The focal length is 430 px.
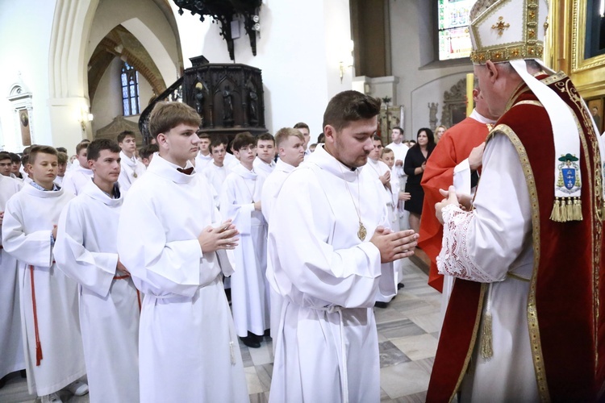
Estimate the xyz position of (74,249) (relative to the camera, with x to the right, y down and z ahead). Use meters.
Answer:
(-1.42, 0.30, 2.69)

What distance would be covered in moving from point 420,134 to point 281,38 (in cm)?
374

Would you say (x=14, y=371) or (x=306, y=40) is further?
(x=306, y=40)

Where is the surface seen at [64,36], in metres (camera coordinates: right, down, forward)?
(-7.74, -5.36, 14.05)

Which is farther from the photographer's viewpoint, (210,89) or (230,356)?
(210,89)

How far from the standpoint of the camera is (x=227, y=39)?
29.4 ft

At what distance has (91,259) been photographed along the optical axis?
2.68m

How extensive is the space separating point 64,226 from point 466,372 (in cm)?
244

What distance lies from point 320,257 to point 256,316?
2.57m

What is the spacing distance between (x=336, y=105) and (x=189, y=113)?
94 cm

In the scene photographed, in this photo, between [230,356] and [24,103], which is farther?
[24,103]

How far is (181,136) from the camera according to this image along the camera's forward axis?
2387mm

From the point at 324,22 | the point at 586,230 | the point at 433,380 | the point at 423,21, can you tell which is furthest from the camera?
the point at 423,21

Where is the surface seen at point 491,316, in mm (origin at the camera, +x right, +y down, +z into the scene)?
(719, 437, 1646)

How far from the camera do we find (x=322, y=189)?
191 cm

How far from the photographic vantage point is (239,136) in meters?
4.90

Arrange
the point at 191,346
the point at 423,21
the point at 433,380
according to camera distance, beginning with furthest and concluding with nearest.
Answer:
the point at 423,21 > the point at 191,346 > the point at 433,380

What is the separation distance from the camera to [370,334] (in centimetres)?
204

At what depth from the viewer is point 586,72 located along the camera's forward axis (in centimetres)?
359

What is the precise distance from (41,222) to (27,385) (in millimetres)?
1501

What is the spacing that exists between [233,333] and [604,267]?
73.2 inches

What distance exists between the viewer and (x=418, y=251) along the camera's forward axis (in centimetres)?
712

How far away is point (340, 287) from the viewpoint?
1.74 metres
